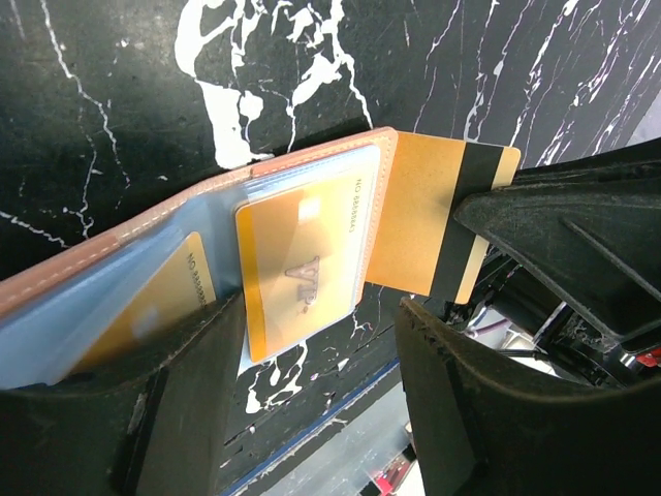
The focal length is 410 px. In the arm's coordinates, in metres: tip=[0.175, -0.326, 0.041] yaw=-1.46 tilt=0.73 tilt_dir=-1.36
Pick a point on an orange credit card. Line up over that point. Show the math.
Orange credit card: at (301, 264)
Where the gripper would land: (296, 282)
Error right in the image ≈ 0.003 m
Error up in the image ≈ 0.008 m
Image right, in the arm's axes = (cos(yaw), sin(yaw)) = (cos(-1.46), sin(-1.46)) = (0.111, -0.994)
Image up, in the arm's axes = (-sin(yaw), cos(yaw)) = (0.994, 0.111)
Move = error right * image right + error up * image up = 0.003 * (0.111, -0.994) + 0.008 * (0.994, 0.111) = (0.008, -0.002) m
New position = tip + move = (0.175, -0.326) + (0.008, -0.002) = (0.183, -0.328) m
Length of the move = sqrt(0.008^2 + (-0.002)^2) = 0.008 m
Already lined up (within 0.02 m)? 0.008 < 0.02, so yes
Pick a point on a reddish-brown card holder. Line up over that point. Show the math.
Reddish-brown card holder: at (208, 202)
Where the gripper would land: (296, 282)
Error right in the image ≈ -0.024 m
Error up in the image ≈ 0.049 m
Image right, in the arm's axes = (cos(yaw), sin(yaw)) = (cos(-1.46), sin(-1.46)) = (0.111, -0.994)
Image up, in the arm's axes = (-sin(yaw), cos(yaw)) = (0.994, 0.111)
Move = error right * image right + error up * image up = -0.024 * (0.111, -0.994) + 0.049 * (0.994, 0.111) = (0.046, 0.029) m
New position = tip + move = (0.175, -0.326) + (0.046, 0.029) = (0.221, -0.297) m
Length of the move = sqrt(0.046^2 + 0.029^2) = 0.054 m
Already lined up (within 0.02 m)? 0.054 >= 0.02, so no
